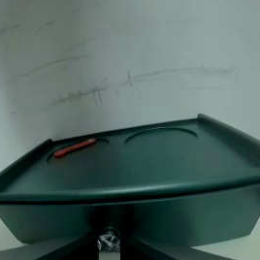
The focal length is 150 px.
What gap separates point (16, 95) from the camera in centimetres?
21.1

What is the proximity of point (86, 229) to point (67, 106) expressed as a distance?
0.579 feet

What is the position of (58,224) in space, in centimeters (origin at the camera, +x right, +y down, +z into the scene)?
(-6.3, 8.3, 10.2)

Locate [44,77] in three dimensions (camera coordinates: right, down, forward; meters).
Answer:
(-0.128, -0.087, 0.204)

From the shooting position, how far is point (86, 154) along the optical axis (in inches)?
6.53

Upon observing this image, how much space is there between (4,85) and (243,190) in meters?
0.341

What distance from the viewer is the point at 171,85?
20.6 centimetres

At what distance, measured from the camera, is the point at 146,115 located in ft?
0.711

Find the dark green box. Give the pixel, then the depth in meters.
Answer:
(130, 177), 0.117 meters

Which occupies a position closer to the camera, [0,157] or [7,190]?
[7,190]

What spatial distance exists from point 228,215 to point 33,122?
0.286m

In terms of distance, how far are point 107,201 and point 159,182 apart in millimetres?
40

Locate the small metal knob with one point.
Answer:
[109,241]

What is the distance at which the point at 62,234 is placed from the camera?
0.109 m

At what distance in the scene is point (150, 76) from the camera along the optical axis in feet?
0.668

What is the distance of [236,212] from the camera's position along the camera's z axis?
3.48 inches

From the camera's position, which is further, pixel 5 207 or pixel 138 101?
pixel 138 101

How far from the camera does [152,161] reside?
134 mm

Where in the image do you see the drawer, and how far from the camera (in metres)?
[188,215], 0.095 metres
